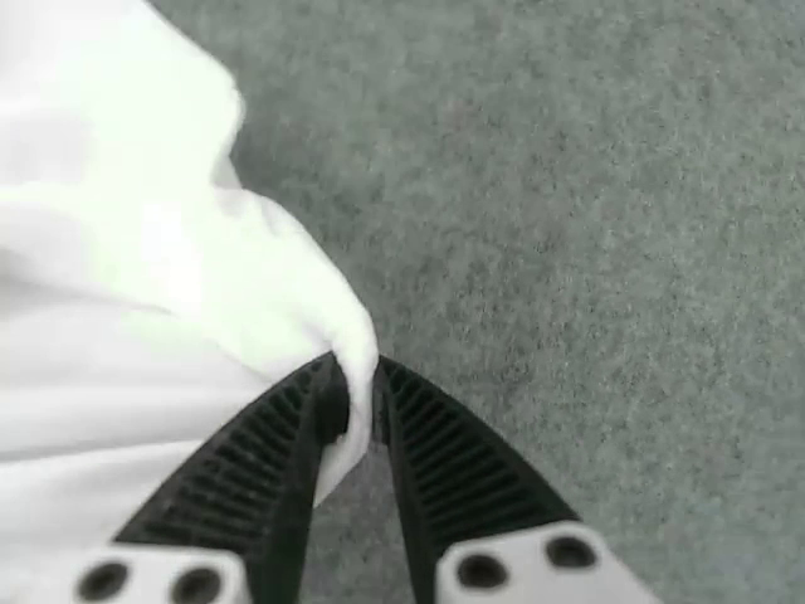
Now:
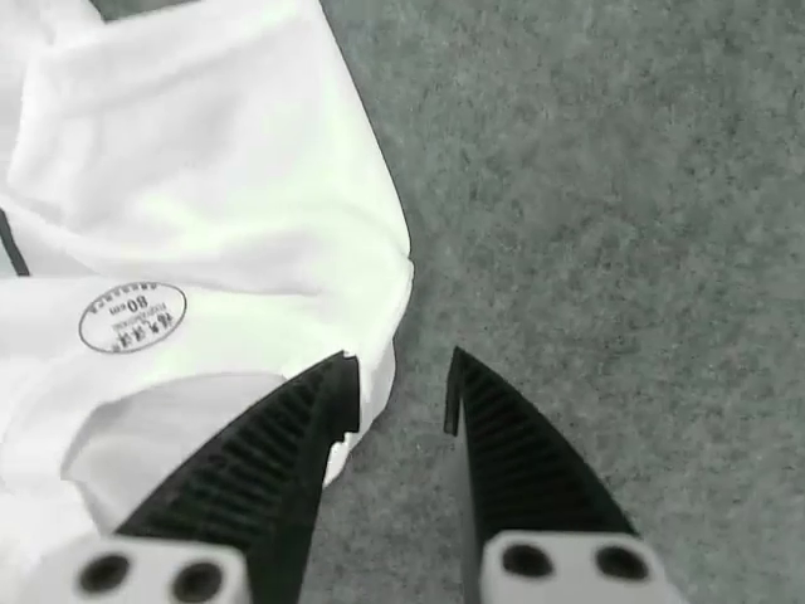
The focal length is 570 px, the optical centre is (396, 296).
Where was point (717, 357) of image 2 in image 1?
[608, 369]
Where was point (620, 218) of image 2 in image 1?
[481, 242]
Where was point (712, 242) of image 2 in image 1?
[571, 253]
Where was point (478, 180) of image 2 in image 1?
[328, 221]
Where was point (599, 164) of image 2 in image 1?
[447, 191]
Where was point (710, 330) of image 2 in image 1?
[593, 341]
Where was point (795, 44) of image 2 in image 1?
[594, 64]
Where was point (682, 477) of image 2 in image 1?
[612, 506]
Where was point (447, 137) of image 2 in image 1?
[285, 181]
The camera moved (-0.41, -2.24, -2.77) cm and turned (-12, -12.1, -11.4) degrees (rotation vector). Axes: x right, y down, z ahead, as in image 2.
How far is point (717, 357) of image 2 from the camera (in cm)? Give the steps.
Match in image 1: (608, 369)
Lens distortion: small
With the camera's turn undone = (608, 369) rotated by (12, 12.1, 11.4) degrees = (746, 308)
Shift in y = 308 - 357 = -49 px
Pixels from centre = 308 - 296 = 12 px
Depth = (focal length * move down - pixels from centre * move ahead) / shift = (570 * (-2.24) - 12 * (-2.77)) / (-49) = (-1276.8 - (-33.24)) / (-49) = -1243.56 / (-49) = 25.4 cm
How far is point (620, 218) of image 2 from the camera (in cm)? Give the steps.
Match in image 1: (481, 242)
Lens distortion: small
With the camera's turn undone = (481, 242) rotated by (12, 12.1, 11.4) degrees = (639, 143)
Shift in y = 143 - 218 = -75 px
Pixels from centre = 143 - 296 = -153 px
Depth = (focal length * move down - pixels from centre * move ahead) / shift = (570 * (-2.24) - (-153) * (-2.77)) / (-75) = (-1276.8 - 423.81) / (-75) = -1700.61 / (-75) = 22.7 cm
